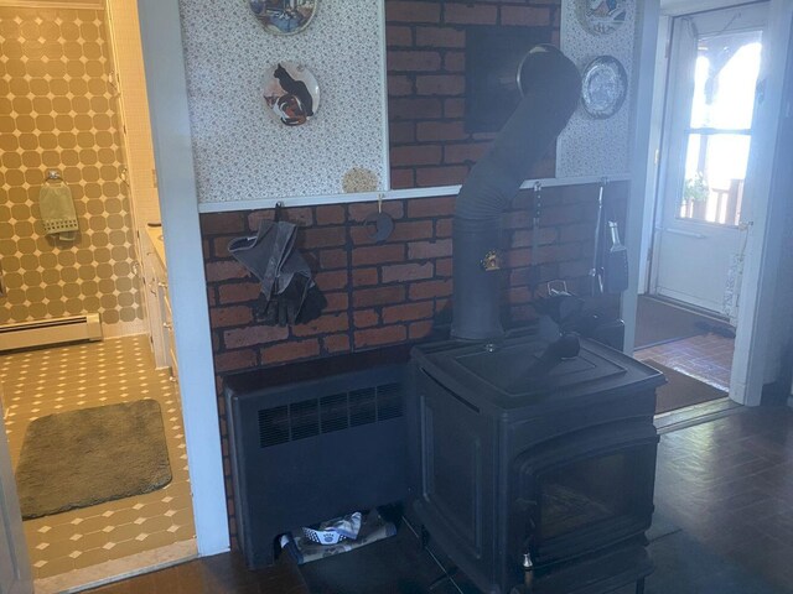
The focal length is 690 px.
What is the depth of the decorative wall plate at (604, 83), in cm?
262.9
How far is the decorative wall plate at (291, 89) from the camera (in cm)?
214.8
